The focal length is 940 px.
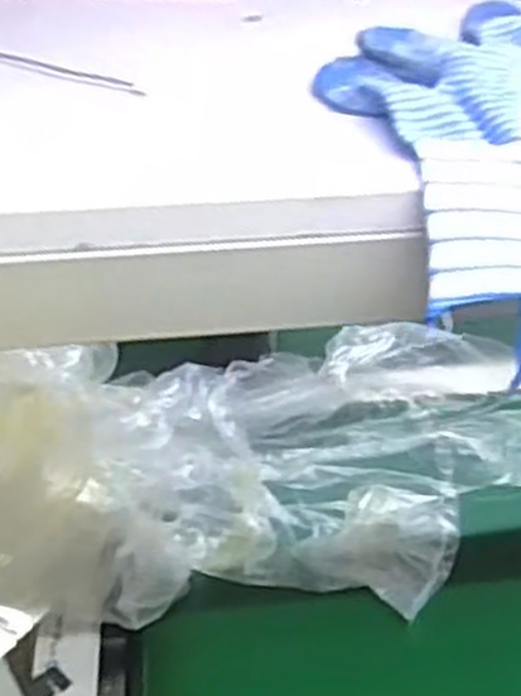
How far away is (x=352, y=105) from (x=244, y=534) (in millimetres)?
545

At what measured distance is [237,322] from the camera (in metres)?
0.36

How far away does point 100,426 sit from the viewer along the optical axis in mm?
816

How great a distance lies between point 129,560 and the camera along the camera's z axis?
824mm

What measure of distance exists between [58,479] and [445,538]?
0.34 m

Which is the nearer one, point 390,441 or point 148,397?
point 148,397

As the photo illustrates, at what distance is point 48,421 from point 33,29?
1.254 feet

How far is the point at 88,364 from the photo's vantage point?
0.86 meters

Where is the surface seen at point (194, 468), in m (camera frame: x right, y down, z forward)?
(-0.061, 0.112, 0.872)

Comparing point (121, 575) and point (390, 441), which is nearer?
point (121, 575)

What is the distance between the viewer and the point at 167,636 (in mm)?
802

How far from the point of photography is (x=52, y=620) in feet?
2.77

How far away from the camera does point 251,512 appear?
0.84 meters

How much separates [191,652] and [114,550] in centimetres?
12.0

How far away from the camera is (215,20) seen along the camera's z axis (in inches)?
16.96

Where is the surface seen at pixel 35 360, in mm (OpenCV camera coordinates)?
(-178, 12, 764)

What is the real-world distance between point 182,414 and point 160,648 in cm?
20.8

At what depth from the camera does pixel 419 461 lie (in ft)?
2.90

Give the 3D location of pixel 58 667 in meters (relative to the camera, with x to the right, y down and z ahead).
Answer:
(-0.178, 0.282, 0.817)

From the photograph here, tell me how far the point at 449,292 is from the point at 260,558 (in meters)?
0.54
